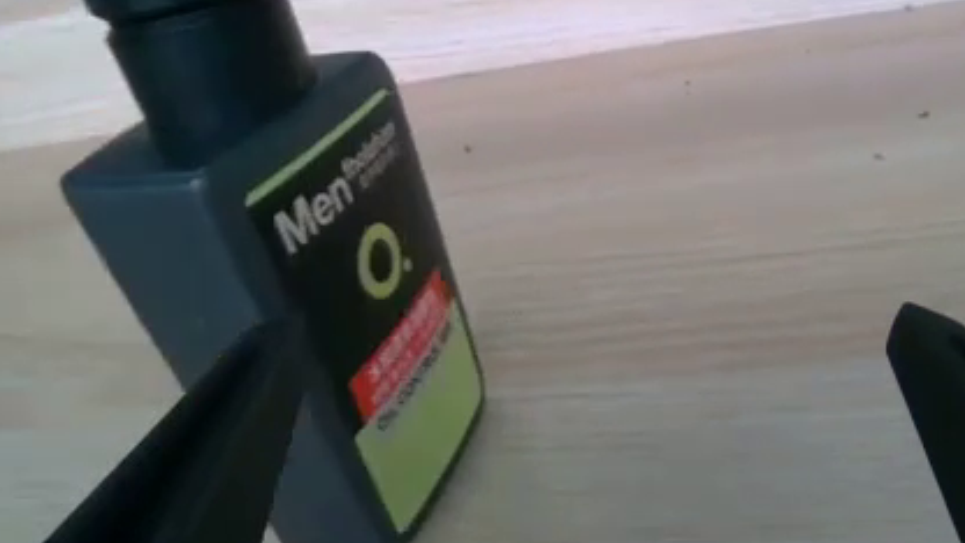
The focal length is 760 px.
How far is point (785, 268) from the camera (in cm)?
24.0
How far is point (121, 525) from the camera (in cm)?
8.1
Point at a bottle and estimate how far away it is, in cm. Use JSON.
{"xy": [251, 203], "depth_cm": 12.7}
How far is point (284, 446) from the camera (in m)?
0.111
